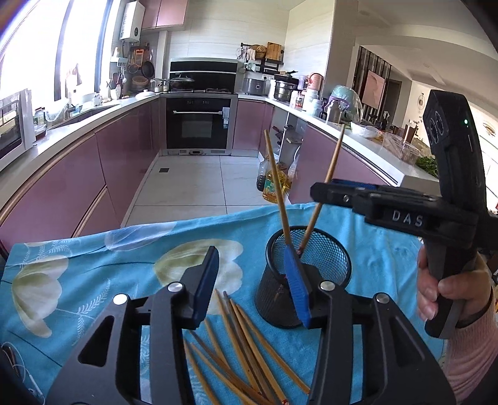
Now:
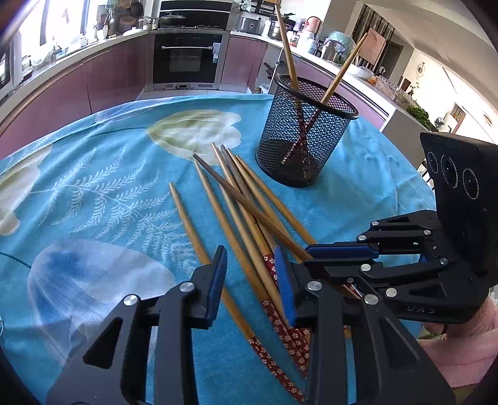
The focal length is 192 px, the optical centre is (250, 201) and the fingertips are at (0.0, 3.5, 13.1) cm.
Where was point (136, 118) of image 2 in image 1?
[143, 250]
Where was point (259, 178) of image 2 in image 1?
[256, 327]
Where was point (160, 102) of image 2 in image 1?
[165, 229]
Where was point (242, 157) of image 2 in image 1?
[242, 304]
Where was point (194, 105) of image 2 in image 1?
[196, 234]
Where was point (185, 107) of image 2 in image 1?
[188, 237]
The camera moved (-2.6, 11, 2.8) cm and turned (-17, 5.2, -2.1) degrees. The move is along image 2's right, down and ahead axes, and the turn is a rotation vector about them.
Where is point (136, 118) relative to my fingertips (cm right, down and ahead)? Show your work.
Match in image 1: (143, 250)
Lens distortion: too large to triangulate
Estimated depth ~ 21.5 cm
Right of the camera ~ -16.0 cm
Down from the camera ~ -11.6 cm
Offset = (right, down, depth) - fingertips = (-16.0, -11.6, 21.5) - (0.0, 3.5, 13.1) = (-16.0, -15.1, 8.4) cm
Between the fingers? no
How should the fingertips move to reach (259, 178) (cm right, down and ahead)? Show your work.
Match in image 1: (256, 327)
Lens distortion: too large to triangulate
Estimated depth ~ 19.7 cm
Right of the camera = (x - centre x) * depth / focal length = (259 - 250) * 19.7 / 192 = 0.9 cm
Down from the camera = (y - centre y) * depth / focal length = (178 - 201) * 19.7 / 192 = -2.4 cm
Offset = (right, down, depth) - fingertips = (0.9, -2.4, 19.7) - (0.0, 3.5, 13.1) = (0.9, -5.9, 6.6) cm
Between the fingers? no
